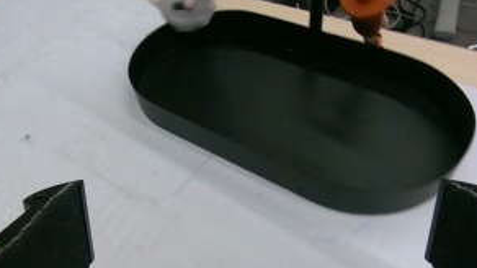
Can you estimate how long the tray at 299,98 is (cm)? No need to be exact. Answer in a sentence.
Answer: In real life, the tray at 299,98 is about 29 centimeters long.
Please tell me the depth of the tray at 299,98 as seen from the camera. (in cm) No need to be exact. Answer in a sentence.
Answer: From the viewpoint of this photo, the tray at 299,98 is 32 centimeters away.
